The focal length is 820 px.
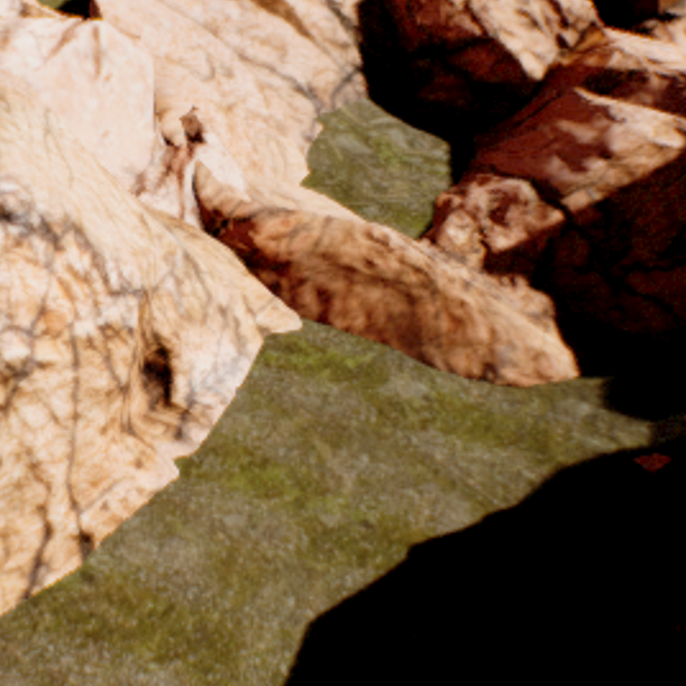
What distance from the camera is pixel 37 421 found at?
1029cm

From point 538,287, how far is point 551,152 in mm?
4068

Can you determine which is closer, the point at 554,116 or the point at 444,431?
the point at 444,431

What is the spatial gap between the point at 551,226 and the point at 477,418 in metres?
5.96

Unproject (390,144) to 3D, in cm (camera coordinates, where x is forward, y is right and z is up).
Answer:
(2300, 123, 559)

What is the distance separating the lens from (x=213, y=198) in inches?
677

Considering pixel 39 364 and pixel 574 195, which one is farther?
pixel 574 195

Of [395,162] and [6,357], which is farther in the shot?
[395,162]

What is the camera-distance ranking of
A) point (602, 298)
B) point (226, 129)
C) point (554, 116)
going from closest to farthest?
point (602, 298), point (226, 129), point (554, 116)

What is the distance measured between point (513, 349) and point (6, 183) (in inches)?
391

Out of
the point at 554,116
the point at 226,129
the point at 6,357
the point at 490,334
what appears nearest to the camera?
the point at 6,357

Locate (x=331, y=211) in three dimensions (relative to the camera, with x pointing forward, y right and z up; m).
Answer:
(18.60, -0.33, 3.03)

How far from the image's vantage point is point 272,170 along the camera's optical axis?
19828mm

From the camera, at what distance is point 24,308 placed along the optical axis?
9795 mm

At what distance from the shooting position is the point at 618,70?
2219cm

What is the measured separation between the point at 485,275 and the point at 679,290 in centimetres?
376

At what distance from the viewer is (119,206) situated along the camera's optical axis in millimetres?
12470

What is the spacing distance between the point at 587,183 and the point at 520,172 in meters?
1.81

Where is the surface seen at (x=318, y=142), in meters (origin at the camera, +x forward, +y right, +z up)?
(21.93, -0.72, 5.47)

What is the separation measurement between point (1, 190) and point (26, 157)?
812mm

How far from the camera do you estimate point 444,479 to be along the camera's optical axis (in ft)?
46.1

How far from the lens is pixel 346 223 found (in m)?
17.3

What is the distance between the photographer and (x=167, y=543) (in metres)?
12.0
